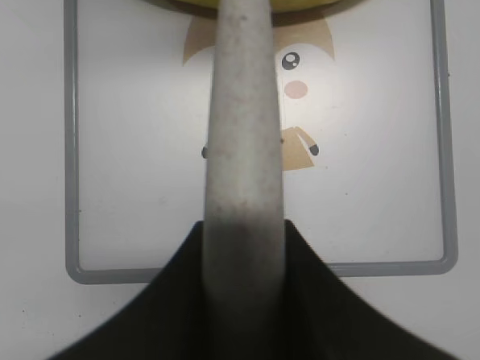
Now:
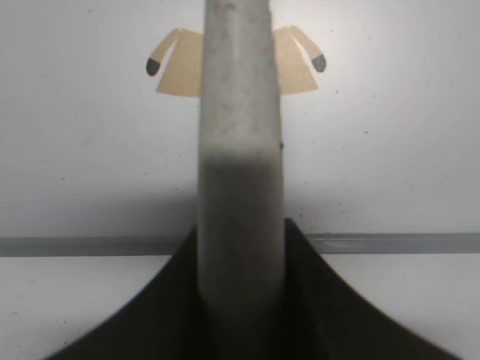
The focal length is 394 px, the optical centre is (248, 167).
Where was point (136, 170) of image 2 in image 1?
[192, 221]
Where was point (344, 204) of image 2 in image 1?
[334, 242]
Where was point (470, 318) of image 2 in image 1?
[425, 323]
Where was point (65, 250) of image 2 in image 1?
[140, 278]
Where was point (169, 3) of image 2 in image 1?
hidden
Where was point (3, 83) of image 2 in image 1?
[103, 163]
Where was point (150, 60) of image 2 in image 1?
[204, 148]
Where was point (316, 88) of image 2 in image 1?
[313, 165]
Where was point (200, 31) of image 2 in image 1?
hidden
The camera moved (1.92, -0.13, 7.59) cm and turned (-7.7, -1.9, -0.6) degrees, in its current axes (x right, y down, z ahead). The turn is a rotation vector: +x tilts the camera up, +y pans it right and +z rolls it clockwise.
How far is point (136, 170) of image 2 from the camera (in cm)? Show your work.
Same point in image 1: (192, 221)
Lens distortion: small
Without the rotation = (192, 221) rotated by (7.7, 1.9, 0.6) degrees = (205, 167)
Shift in x = 205 − 136 = 69 px
Pixels from centre = 205 − 248 = -43 px
Depth = (focal length × move right − pixels from centre × move ahead) ÷ shift = (394 × 1.92 − (-43) × 7.59) ÷ 69 = (756.48 − (-326.37)) ÷ 69 = 1082.85 ÷ 69 = 15.7 cm
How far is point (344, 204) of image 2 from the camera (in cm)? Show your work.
Same point in image 1: (334, 242)
Lens distortion: small
Without the rotation = (334, 242) rotated by (7.7, 1.9, 0.6) degrees = (346, 189)
Shift in y = 189 − 204 = -15 px
Pixels from centre = 189 − 167 = 22 px
Depth = (focal length × move down − pixels from centre × move ahead) ÷ shift = (394 × (-0.13) − 22 × 7.59) ÷ (-15) = (-51.22 − 166.98) ÷ (-15) = -218.2 ÷ (-15) = 14.5 cm
